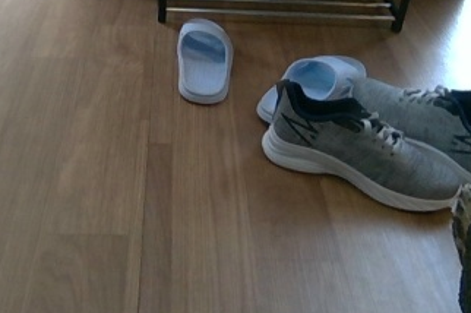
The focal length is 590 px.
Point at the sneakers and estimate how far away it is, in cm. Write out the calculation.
Position in the image: (362, 151)
Endpoints: (350, 183), (376, 113)
Apparent size = √((376 − 350)² + (183 − 113)²) = 75 px
Real size ≈ 10.0 cm
Depth = focal length × real size / apparent size = 590 × 10.0 / 75 = 78.7 cm
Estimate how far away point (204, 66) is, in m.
1.020
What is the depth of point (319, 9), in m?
1.264
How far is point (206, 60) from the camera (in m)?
1.037
